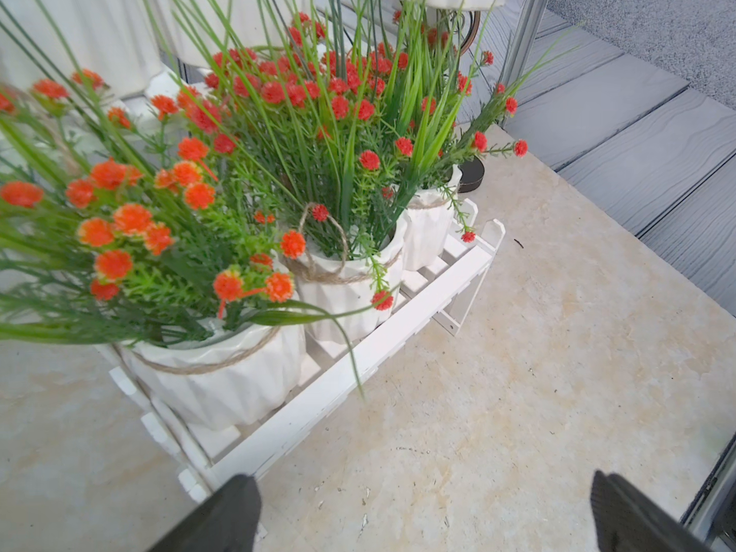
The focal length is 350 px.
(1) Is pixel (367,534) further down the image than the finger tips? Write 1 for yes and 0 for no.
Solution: 1
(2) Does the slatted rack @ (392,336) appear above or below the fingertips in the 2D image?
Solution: above
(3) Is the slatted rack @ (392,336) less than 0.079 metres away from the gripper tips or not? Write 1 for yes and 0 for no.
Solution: 0
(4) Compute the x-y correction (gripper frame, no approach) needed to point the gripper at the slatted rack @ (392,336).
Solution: 0.016 metres to the left and 0.064 metres down
